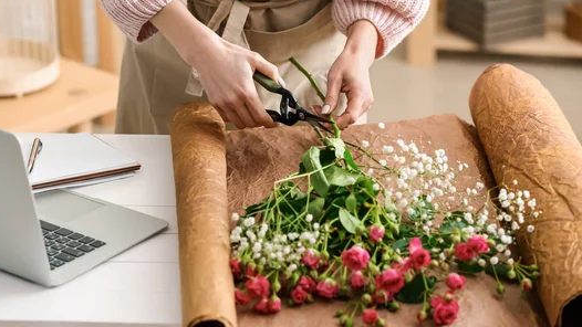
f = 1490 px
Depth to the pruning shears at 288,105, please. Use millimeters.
2206
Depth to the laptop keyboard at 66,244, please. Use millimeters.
1999
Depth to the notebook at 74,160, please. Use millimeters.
2216
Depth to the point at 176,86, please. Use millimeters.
2495
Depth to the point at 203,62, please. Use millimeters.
2246
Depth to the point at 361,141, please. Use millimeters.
2193
